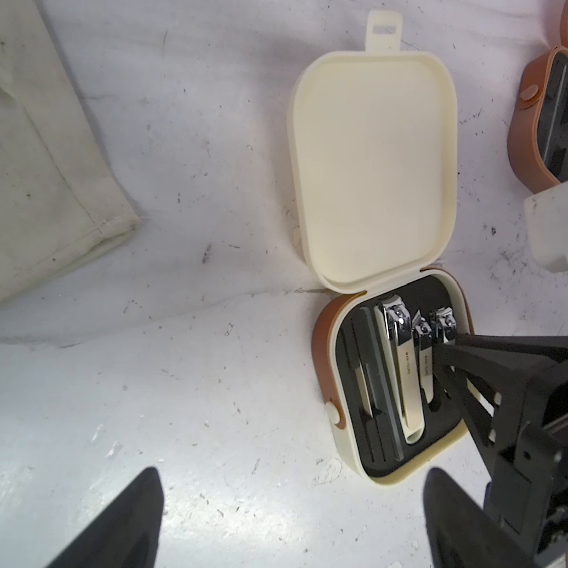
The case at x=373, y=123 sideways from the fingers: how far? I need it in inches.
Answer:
Probably 1.6 in to the right.
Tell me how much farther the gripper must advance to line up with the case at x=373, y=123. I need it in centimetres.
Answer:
13.5 cm.
